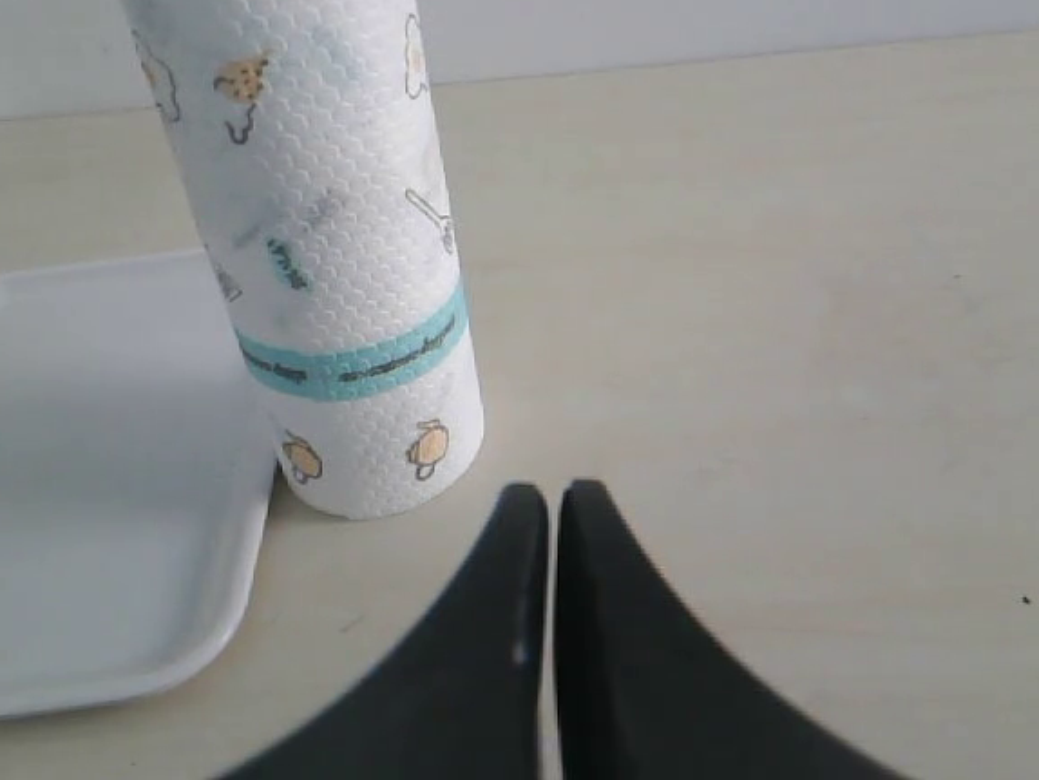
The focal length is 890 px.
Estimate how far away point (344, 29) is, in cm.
24.0
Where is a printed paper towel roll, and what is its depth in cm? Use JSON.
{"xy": [276, 19], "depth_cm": 23.1}
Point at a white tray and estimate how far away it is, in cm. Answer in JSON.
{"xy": [131, 462], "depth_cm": 37.6}
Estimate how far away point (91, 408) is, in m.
0.407
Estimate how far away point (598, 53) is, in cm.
65.0
